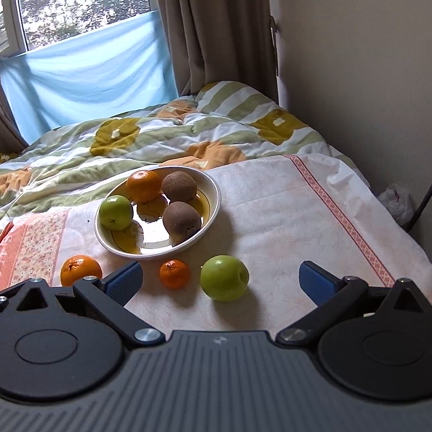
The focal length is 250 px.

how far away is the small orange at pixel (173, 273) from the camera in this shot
28.1 cm
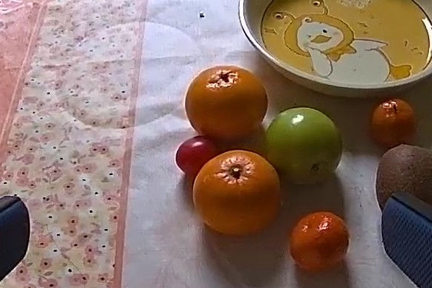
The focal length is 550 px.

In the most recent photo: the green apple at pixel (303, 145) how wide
5.6 cm
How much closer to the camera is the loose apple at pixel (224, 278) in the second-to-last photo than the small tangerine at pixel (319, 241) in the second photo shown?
7.7 cm
